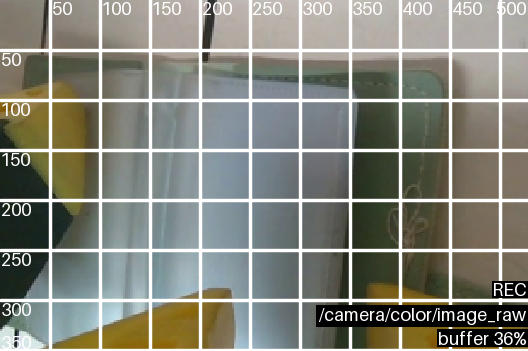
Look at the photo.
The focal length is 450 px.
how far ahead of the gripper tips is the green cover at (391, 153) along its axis Close to 2.1 centimetres.
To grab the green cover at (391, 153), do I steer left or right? right
